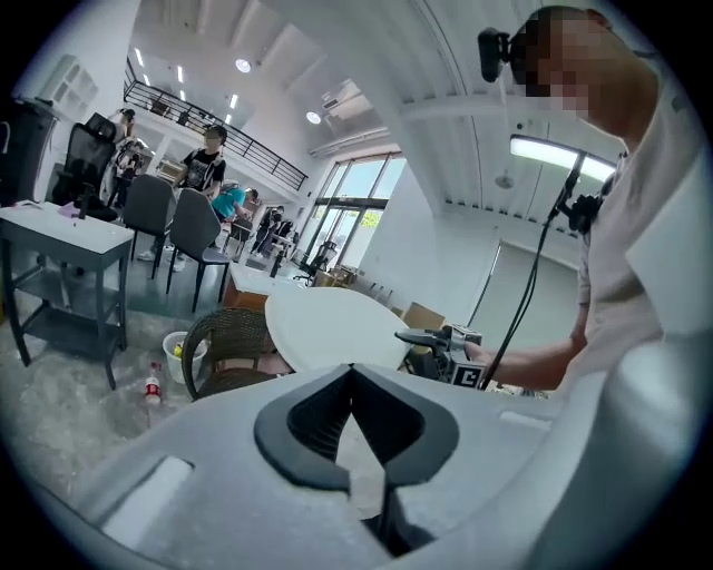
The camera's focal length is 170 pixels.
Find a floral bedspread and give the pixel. I can't answer that: there isn't a floral bedspread in the photo.
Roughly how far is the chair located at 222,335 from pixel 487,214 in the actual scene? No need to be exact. ~3.7 m.
